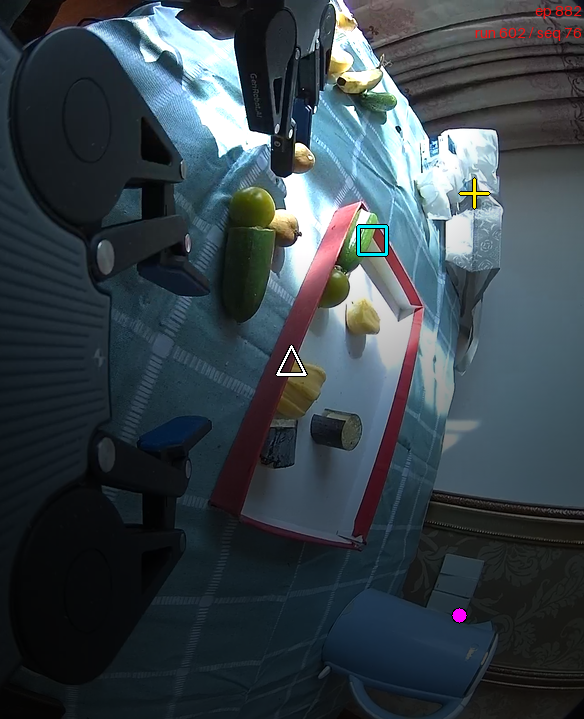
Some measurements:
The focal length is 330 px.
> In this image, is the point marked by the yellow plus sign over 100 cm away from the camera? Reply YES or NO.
NO
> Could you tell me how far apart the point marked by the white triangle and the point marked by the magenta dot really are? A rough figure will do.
67 cm
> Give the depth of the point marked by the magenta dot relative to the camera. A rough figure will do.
46 cm
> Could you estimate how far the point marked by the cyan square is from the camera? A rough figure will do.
36 cm
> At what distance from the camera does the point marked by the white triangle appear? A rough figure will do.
24 cm
